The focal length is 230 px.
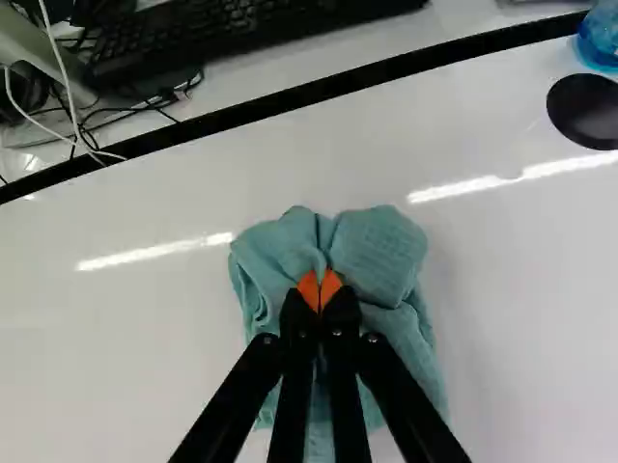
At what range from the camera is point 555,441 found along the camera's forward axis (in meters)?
0.167

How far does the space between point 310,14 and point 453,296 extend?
33.4 centimetres

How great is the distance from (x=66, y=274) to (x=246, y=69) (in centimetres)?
33.6

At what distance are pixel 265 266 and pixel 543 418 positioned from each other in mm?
250

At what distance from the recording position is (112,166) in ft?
0.978

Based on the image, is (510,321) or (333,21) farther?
(333,21)

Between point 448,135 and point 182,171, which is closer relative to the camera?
point 448,135

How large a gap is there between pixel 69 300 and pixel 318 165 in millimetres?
330

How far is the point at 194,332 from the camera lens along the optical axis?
0.232 meters

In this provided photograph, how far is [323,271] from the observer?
0.578 feet

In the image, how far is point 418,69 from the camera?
10.59 inches

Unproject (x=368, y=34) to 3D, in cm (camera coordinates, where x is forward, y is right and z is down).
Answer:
(27.2, 6.1, -24.7)

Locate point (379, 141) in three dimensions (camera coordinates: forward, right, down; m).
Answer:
(0.246, 0.066, -0.106)

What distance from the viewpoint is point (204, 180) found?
271 mm

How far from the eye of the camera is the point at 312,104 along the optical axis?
0.887 ft

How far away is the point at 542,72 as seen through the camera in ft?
0.767

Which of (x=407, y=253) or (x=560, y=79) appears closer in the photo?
(x=407, y=253)
